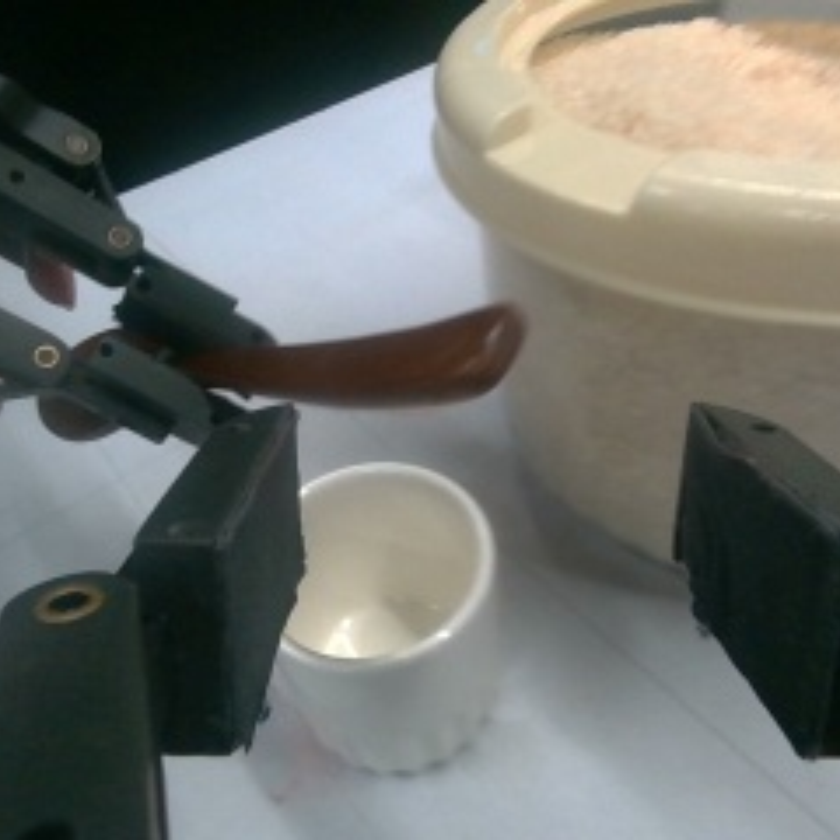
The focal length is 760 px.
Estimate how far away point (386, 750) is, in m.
0.204
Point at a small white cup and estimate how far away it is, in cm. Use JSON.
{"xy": [390, 673], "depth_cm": 17.2}
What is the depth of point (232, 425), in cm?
9.5
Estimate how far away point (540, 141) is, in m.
0.172
